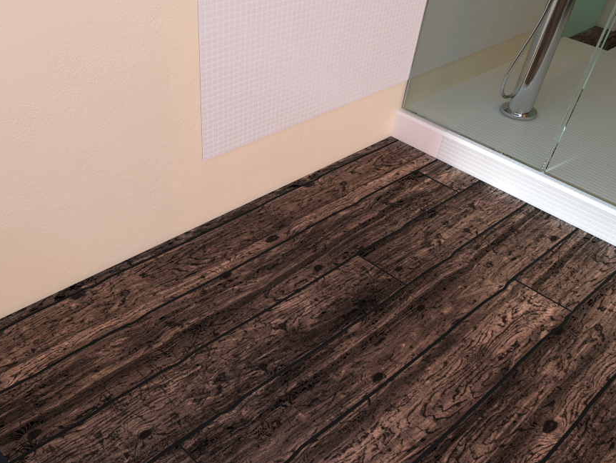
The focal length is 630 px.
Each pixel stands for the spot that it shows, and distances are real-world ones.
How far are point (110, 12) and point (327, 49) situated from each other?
2.81 feet

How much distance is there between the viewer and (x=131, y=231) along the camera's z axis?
77.4 inches

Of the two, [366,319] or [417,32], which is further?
[417,32]

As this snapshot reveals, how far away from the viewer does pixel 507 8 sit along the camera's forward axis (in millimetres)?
2232

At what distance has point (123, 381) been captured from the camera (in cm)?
165

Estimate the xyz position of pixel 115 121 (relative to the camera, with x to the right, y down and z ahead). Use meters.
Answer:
(-0.52, -0.30, 1.69)

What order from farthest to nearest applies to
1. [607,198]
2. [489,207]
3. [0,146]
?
[489,207] > [607,198] > [0,146]

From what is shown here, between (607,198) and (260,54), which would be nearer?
(260,54)

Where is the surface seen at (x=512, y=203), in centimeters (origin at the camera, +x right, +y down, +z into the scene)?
(78, -10, 246)

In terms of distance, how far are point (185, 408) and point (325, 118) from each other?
1232 millimetres

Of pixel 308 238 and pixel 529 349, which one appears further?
pixel 308 238

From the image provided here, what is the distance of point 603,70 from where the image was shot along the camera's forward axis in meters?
2.09

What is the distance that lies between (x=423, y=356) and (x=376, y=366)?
148mm

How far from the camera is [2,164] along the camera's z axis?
4.96 ft

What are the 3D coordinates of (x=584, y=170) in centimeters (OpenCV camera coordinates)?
(98, -21, 228)

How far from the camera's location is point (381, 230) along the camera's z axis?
2.26 m

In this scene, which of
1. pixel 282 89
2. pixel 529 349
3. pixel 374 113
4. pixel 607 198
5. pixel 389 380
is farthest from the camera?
pixel 374 113

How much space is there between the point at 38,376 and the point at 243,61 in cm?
107

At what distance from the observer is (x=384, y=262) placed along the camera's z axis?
2121 mm

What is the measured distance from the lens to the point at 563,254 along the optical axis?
2241mm

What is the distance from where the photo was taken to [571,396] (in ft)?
5.74

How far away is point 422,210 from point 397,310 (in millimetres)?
560

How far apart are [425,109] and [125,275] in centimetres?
142
